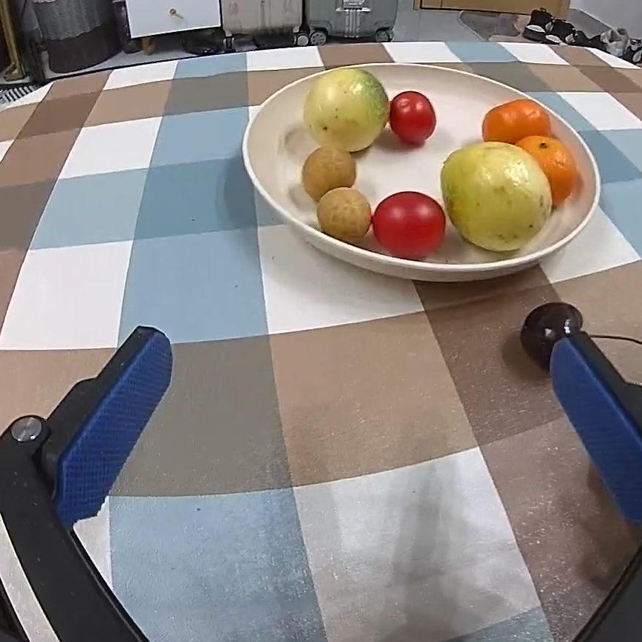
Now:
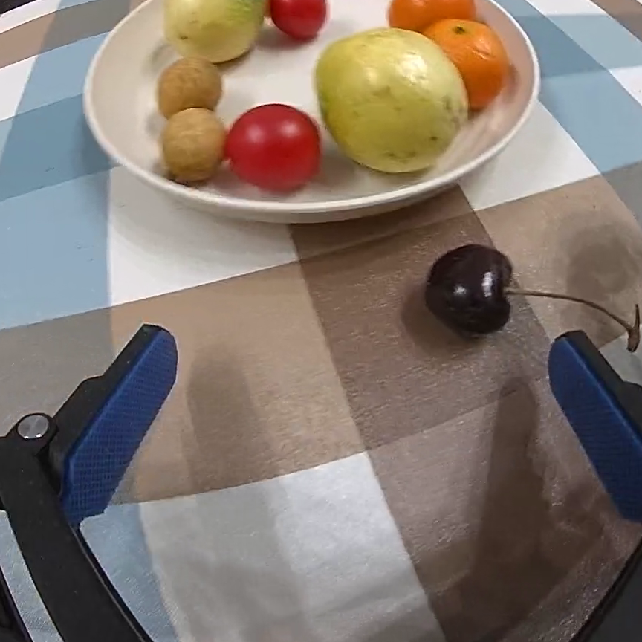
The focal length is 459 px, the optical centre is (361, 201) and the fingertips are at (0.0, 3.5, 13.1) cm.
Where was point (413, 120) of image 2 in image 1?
[519, 211]
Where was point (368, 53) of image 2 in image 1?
[487, 160]
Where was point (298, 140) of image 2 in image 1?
[430, 220]
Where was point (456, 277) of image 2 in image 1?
[544, 324]
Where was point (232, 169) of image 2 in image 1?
[374, 236]
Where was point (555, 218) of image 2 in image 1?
[609, 290]
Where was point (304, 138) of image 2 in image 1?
[434, 219]
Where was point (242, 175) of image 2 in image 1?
[383, 242]
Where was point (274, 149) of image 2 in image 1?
[413, 226]
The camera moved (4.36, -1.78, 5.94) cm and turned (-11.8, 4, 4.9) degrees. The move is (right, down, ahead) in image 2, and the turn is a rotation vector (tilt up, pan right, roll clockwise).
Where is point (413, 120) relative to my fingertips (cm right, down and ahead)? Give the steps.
In image 1: (519, 211)
Lens distortion: too large to triangulate
Estimated depth ≈ 16.7 cm
Right of the camera = (x - centre x) * depth / focal length = (413 - 361) * 16.7 / 459 = 1.9 cm
Down from the camera = (y - centre y) * depth / focal length = (120 - 201) * 16.7 / 459 = -2.9 cm
From the fingertips = (right, down, depth) - fingertips = (1.9, -2.9, 16.7) - (0.0, 3.5, 13.1) = (1.9, -6.4, 3.6) cm
Between the fingers? no
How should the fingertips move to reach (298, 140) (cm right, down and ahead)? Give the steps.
In image 1: (430, 220)
Lens distortion: small
Corrected for the turn = (430, 220) rotated by (11.8, -4, -4.9) degrees = (395, 120)
Shift in x = 395 - 298 = 97 px
Pixels from centre = 395 - 361 = 34 px
Depth = (focal length * move right - pixels from centre * move ahead) / shift = (459 * 4.36 - 34 * 5.94) / 97 = (2001.24 - 201.96) / 97 = 1799.28 / 97 = 18.5 cm
Right of the camera = (x - centre x) * depth / focal length = (298 - 361) * 18.5 / 459 = -2.5 cm
Down from the camera = (y - centre y) * depth / focal length = (140 - 201) * 18.5 / 459 = -2.5 cm
From the fingertips = (right, down, depth) - fingertips = (-2.5, -2.5, 18.5) - (0.0, 3.5, 13.1) = (-2.5, -6.0, 5.4) cm
Between the fingers? no
